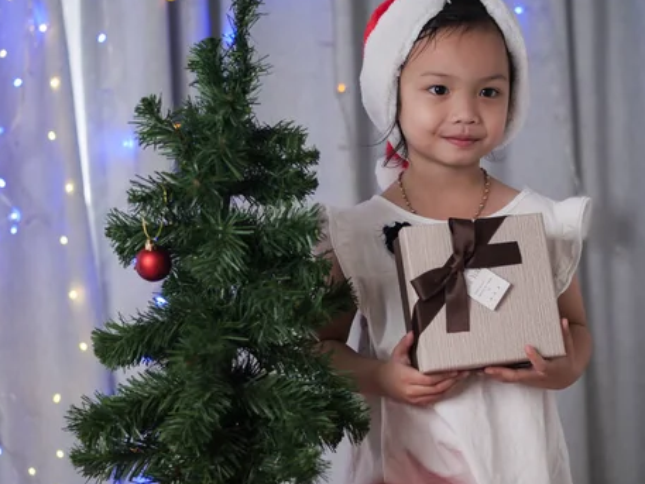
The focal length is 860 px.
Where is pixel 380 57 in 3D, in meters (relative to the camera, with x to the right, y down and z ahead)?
(0.08, -0.26, 1.22)

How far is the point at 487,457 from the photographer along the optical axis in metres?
1.12

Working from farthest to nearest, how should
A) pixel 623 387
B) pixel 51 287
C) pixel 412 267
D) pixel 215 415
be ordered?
pixel 623 387 > pixel 51 287 > pixel 412 267 > pixel 215 415

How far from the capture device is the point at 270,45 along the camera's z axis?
79.8 inches

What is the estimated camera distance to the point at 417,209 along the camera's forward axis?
1249mm

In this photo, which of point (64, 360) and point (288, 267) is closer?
point (288, 267)

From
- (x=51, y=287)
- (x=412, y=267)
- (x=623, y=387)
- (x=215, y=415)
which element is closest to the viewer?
(x=215, y=415)

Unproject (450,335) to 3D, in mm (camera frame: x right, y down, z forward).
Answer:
(150, 109, 1011)

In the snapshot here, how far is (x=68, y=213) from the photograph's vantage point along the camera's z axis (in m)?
1.91

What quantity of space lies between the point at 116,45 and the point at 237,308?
4.09 ft

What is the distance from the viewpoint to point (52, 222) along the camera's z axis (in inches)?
75.9

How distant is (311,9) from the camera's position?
204 cm

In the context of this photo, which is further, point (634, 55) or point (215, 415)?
point (634, 55)

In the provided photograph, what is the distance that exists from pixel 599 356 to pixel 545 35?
33.1 inches

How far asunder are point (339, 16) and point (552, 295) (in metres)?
1.17

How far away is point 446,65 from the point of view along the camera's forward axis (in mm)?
1152

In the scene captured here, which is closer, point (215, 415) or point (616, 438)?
point (215, 415)

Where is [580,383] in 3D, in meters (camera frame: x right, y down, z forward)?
(0.66, 0.36, 2.23)

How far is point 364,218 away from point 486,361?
32cm

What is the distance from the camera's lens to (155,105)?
894mm

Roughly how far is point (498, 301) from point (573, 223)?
11.7 inches

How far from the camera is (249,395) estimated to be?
0.84 metres

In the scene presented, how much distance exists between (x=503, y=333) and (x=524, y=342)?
3 centimetres
